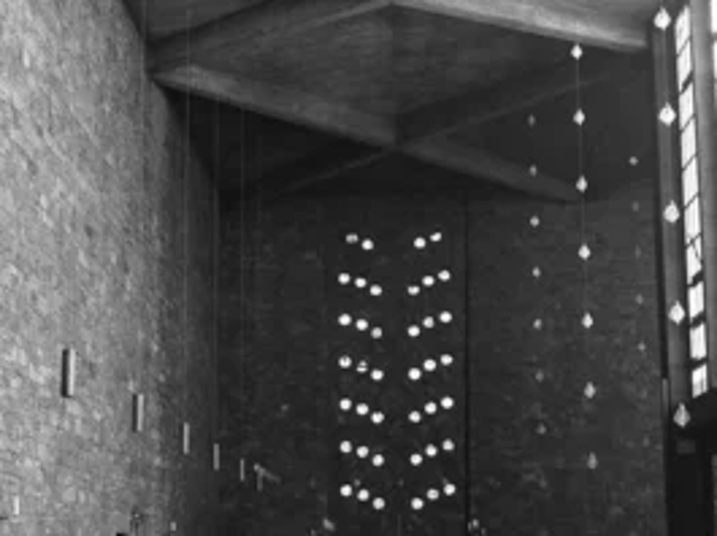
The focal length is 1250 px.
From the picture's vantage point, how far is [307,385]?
21738 mm

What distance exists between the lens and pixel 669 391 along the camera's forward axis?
52.7 ft

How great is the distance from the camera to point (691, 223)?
1610 cm

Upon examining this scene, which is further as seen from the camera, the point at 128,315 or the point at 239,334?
the point at 239,334

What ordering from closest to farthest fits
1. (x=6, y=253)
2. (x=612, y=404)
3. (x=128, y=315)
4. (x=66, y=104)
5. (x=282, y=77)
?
(x=6, y=253) → (x=66, y=104) → (x=128, y=315) → (x=282, y=77) → (x=612, y=404)

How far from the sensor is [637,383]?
21897 mm

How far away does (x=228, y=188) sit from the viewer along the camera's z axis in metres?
22.3

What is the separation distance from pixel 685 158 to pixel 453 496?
25.2 ft

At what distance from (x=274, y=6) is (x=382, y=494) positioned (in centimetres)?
916

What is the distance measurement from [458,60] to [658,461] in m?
7.96

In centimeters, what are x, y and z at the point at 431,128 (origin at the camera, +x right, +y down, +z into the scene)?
(110, -210, 1957)

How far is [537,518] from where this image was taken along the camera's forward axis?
21257 mm

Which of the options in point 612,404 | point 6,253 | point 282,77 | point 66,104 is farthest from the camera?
point 612,404

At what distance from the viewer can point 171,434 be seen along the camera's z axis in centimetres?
1762

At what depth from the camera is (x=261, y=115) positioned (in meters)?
19.7

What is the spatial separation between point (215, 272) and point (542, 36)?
736 centimetres

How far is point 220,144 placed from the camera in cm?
2084

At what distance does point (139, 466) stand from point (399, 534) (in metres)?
7.05

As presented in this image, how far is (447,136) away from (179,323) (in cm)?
539

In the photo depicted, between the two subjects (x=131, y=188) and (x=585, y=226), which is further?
(x=585, y=226)

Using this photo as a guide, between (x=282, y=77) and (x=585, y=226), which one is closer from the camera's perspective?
(x=282, y=77)

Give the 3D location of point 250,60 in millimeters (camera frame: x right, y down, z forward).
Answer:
(-1495, -2813, 17449)

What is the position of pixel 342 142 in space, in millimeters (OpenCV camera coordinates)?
(-284, -2058, 21044)
